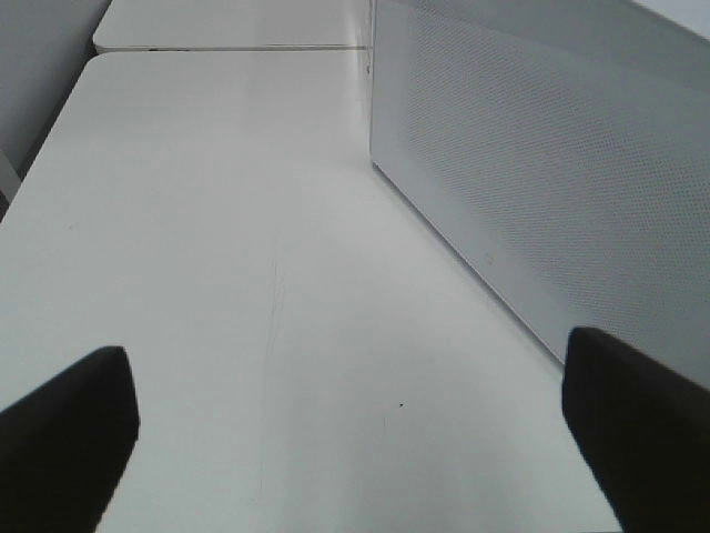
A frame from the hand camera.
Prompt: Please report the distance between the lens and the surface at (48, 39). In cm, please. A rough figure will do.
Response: Estimated at 64 cm.

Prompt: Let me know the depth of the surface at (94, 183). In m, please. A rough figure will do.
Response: Roughly 0.53 m from the viewpoint.

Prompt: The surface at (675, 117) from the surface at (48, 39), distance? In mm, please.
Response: Roughly 652 mm in a straight line.

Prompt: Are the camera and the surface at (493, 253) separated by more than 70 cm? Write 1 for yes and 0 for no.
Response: 0

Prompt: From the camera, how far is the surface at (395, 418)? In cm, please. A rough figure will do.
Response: 38 cm from the camera.

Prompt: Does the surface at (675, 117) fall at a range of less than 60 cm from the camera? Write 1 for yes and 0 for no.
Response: 1

